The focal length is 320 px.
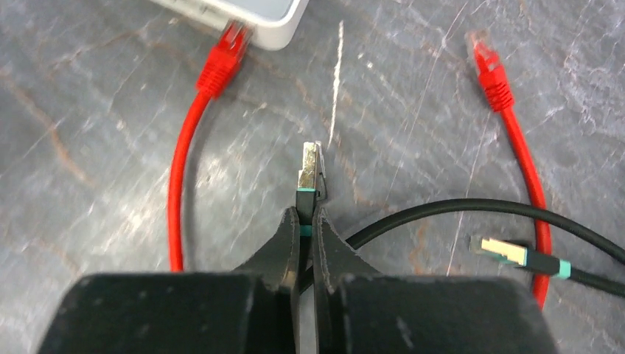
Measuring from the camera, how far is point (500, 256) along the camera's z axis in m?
0.160

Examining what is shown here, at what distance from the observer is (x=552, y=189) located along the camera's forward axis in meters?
0.172

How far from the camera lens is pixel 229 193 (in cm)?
15.5

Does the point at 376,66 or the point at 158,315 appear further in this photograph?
the point at 376,66

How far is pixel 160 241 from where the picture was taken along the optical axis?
0.150 metres

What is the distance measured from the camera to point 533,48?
0.179 meters

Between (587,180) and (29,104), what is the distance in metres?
0.290

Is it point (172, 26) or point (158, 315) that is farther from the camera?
point (172, 26)

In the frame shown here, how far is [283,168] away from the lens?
0.521ft

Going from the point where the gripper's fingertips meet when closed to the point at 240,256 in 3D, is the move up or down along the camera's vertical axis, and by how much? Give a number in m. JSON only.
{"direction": "down", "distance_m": 0.020}

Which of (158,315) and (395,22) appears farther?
(395,22)

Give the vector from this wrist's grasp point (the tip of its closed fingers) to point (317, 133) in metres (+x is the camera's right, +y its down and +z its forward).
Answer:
(0.004, -0.040, 0.013)

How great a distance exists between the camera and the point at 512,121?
0.549 ft

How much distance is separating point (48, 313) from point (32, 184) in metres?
0.059

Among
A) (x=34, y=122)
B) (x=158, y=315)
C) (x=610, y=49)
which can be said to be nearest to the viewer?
(x=158, y=315)

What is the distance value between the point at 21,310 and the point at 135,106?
0.105 meters

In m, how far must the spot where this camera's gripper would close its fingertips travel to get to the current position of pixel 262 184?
0.028

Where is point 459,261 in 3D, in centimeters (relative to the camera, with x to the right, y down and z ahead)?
(7.6, 4.3, 16.3)

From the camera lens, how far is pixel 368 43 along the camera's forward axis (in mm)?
170

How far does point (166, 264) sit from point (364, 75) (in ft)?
0.447

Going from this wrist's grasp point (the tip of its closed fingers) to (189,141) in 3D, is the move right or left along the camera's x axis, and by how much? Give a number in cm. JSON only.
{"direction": "left", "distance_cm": 5.5}

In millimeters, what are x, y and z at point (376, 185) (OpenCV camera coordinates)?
(33, 4, 163)

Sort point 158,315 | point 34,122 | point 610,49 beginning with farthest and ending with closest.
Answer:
point 610,49, point 34,122, point 158,315

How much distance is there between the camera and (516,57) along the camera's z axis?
0.178 metres

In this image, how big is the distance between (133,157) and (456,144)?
16.4 centimetres

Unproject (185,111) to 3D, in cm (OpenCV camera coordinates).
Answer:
(-6.2, -3.3, 15.7)

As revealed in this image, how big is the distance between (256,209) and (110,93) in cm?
9.1
